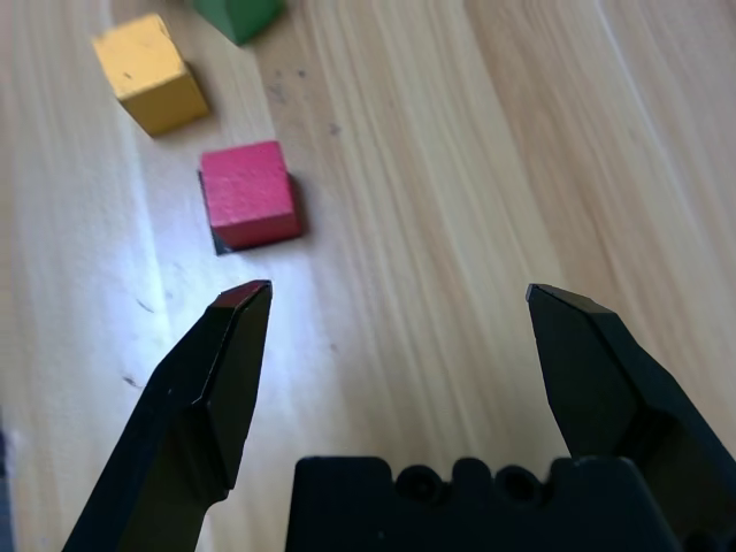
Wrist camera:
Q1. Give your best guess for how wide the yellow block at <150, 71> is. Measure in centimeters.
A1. My estimate is 3.8 cm.

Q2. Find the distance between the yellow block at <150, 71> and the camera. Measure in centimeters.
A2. I'd say 23.2 cm.

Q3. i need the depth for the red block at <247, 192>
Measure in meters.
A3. Its depth is about 0.219 m.

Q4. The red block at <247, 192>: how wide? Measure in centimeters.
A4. It measures about 4.3 cm.

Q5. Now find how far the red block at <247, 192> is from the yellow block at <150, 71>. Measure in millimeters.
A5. Estimated: 86 mm.

